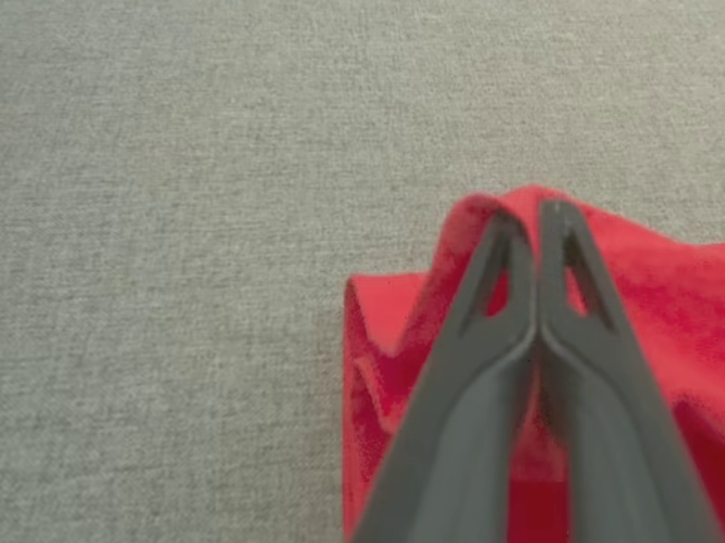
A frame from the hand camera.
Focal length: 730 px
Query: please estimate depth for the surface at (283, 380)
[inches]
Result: Around 6.7 inches.
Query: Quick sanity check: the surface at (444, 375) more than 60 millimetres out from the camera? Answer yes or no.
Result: Yes.
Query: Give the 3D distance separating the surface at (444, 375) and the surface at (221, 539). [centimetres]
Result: Around 9.2 centimetres.
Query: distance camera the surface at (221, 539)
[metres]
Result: Around 0.150 metres.
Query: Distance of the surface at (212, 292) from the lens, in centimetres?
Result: Around 18.5 centimetres.
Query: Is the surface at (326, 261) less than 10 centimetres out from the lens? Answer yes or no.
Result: No.
